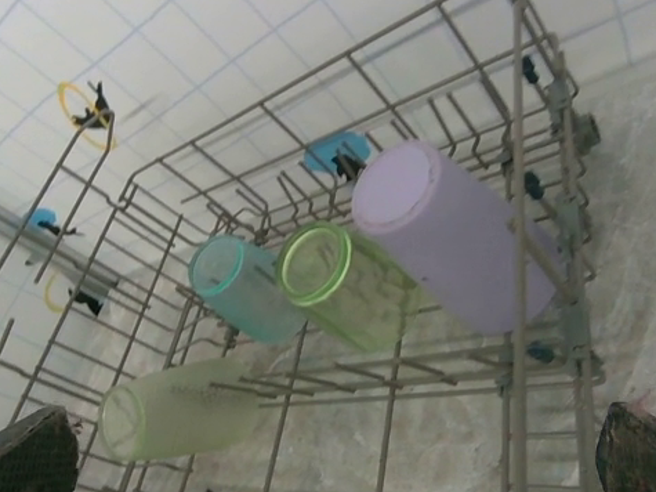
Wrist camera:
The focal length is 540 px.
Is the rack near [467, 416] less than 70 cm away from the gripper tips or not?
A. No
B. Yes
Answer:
B
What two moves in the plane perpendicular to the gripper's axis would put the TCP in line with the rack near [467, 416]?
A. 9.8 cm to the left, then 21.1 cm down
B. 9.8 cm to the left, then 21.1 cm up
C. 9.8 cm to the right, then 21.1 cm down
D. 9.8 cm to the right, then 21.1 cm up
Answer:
C
